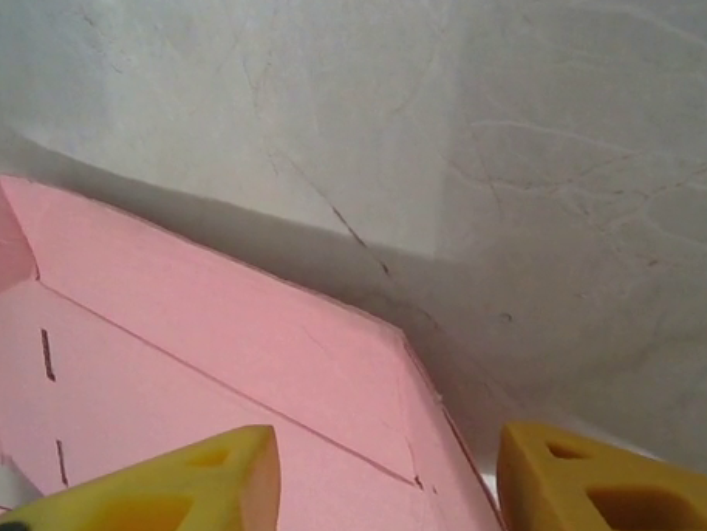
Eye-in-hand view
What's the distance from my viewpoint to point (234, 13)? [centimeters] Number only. 12.1
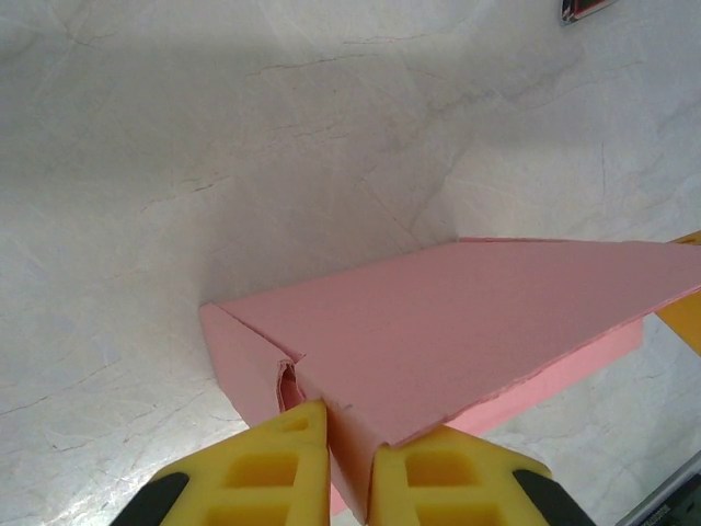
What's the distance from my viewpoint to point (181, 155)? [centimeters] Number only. 18.0
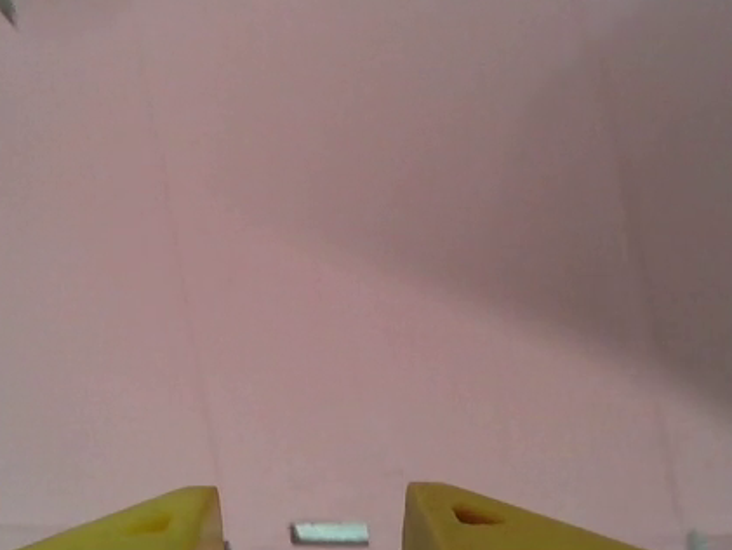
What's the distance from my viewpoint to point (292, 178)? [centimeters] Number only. 15.6
